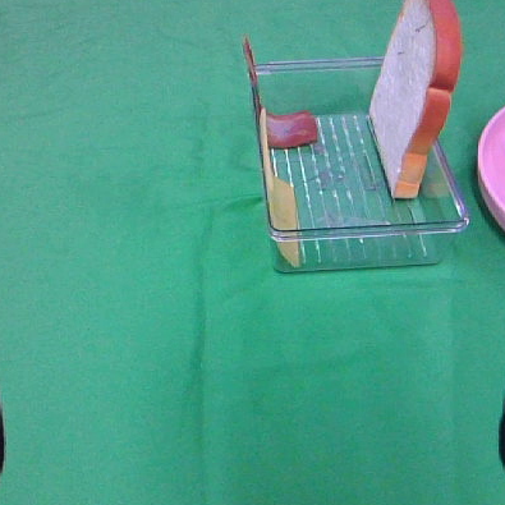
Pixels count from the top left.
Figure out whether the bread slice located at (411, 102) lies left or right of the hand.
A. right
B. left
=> A.
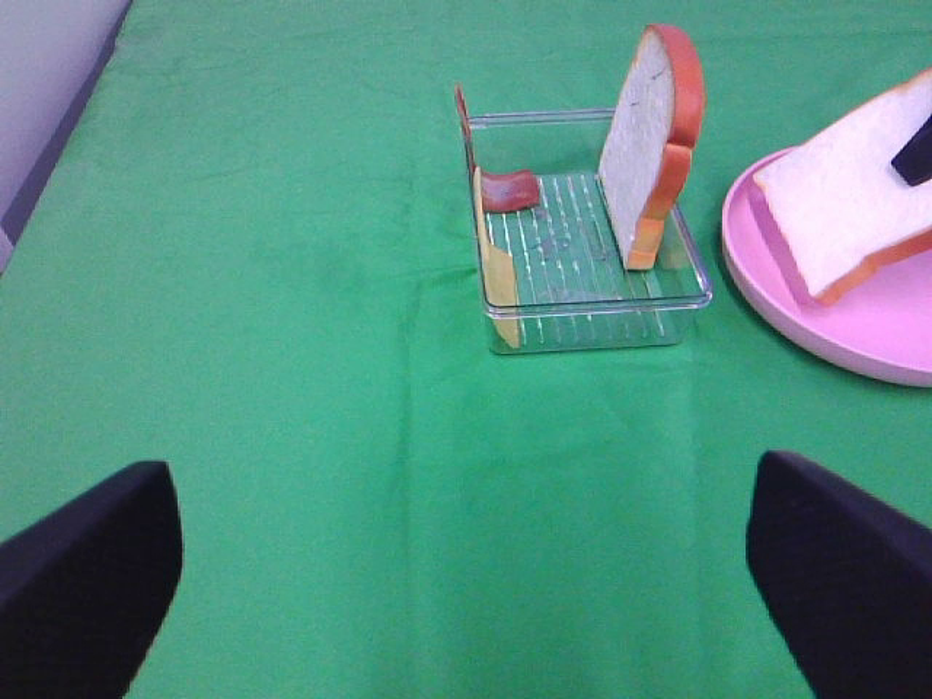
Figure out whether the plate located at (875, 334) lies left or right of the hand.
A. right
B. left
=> A.
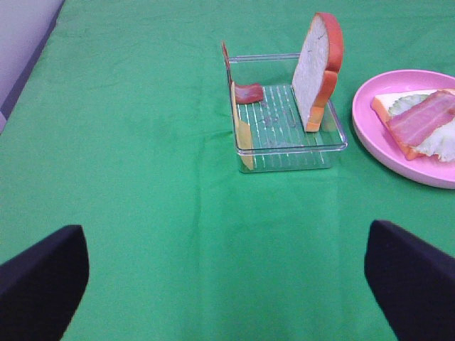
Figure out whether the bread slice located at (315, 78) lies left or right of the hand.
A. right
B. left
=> A.
